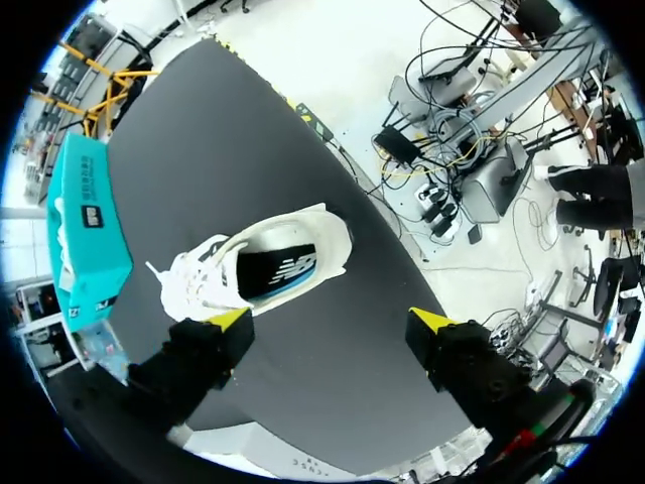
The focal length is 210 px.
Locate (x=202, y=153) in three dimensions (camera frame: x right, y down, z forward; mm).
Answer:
(-199, -133, 277)

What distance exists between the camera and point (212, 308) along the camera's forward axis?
0.627 ft

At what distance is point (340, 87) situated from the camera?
1.010m

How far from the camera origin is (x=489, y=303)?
39.77 inches

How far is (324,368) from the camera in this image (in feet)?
0.917

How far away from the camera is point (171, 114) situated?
0.913 ft

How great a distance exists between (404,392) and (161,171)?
57.8 centimetres

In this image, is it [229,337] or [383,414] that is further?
[383,414]

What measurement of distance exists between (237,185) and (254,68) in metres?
1.349

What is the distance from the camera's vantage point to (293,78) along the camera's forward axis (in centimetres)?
102.0

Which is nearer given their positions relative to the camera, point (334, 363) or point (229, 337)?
point (229, 337)

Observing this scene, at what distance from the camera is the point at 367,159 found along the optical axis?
910 mm

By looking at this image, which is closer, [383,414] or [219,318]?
[219,318]

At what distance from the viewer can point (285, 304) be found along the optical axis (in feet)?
0.911

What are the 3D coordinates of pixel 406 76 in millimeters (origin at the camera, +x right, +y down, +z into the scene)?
(313, -635, 615)

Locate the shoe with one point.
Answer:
(264,266)

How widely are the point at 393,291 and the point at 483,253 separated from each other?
1103 millimetres

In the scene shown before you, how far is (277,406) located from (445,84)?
4.029 ft
